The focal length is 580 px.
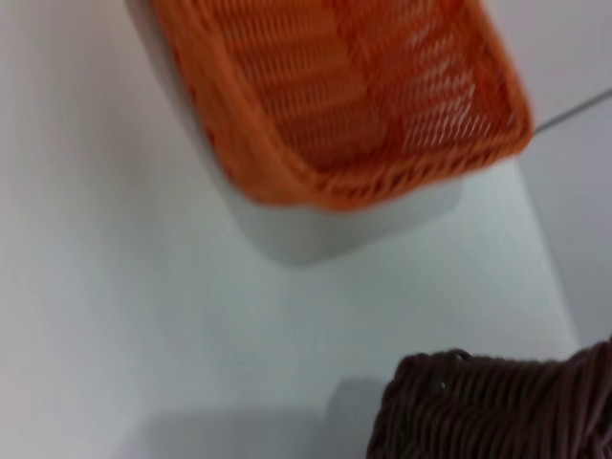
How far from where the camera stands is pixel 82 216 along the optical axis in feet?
0.954

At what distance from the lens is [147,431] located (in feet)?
0.919

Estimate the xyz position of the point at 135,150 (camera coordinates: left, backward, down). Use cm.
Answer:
(9.6, -31.5, -4.4)

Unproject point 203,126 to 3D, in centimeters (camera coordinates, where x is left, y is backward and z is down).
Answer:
(6.4, -33.8, -6.1)

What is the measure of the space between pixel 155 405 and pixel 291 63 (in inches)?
9.07

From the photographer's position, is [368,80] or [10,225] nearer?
[10,225]

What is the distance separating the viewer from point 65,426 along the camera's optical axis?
261 millimetres

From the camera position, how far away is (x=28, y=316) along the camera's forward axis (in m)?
0.264

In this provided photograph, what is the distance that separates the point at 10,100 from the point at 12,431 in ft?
0.508

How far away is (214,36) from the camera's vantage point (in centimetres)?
26.8

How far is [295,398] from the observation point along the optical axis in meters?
0.329

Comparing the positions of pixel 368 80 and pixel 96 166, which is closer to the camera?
pixel 96 166

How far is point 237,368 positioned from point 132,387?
0.057 metres

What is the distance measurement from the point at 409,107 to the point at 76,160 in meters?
0.229

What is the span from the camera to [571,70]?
0.474 meters

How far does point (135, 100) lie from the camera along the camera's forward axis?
323 mm

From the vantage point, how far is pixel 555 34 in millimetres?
473

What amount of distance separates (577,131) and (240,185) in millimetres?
305

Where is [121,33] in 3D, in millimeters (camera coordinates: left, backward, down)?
(107, -328, -111)

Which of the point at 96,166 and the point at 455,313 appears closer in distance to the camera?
the point at 96,166

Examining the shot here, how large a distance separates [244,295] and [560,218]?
0.312 meters
